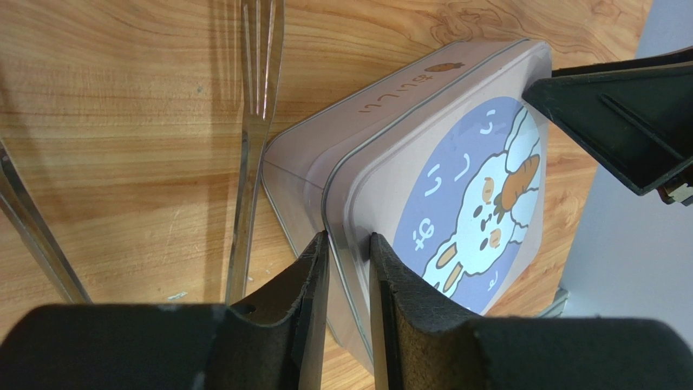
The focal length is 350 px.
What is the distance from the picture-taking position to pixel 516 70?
0.189 m

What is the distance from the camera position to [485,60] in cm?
19.3

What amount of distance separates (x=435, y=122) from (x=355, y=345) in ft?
0.403

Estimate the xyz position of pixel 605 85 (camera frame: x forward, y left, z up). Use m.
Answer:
(0.180, -0.131, 0.058)

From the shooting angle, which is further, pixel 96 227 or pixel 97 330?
pixel 96 227

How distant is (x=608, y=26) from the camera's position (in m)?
0.394

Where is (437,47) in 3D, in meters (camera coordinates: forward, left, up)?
(0.234, -0.058, 0.101)

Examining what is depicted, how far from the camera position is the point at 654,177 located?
176 millimetres

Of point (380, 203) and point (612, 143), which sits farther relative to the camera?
point (612, 143)

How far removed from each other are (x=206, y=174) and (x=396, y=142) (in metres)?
0.089

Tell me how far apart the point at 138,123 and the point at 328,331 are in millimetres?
183

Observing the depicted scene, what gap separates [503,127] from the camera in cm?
19.7

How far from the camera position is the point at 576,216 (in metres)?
0.534

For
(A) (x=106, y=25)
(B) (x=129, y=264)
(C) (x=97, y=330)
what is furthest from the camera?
(B) (x=129, y=264)

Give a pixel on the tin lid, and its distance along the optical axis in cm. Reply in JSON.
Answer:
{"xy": [455, 187], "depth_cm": 18.3}

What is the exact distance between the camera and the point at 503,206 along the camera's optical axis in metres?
0.226

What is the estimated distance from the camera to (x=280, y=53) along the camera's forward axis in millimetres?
169

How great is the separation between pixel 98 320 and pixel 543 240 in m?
0.529
